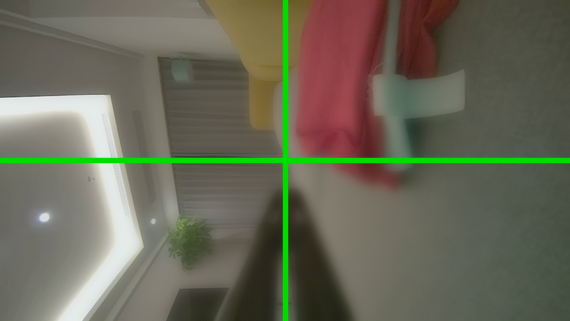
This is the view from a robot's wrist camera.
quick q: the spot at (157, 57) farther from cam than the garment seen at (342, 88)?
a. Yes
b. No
a.
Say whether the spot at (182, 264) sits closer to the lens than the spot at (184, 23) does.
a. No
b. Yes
a.
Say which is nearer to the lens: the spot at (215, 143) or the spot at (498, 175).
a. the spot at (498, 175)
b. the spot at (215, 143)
a.
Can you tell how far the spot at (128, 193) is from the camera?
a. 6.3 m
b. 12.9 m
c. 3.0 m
c.
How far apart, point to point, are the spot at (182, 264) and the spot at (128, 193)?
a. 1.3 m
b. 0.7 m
a.
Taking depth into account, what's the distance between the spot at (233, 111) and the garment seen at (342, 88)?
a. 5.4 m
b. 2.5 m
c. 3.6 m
c.
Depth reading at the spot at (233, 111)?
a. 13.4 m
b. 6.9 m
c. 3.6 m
c.
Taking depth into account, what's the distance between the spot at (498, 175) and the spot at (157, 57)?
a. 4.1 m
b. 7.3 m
a.
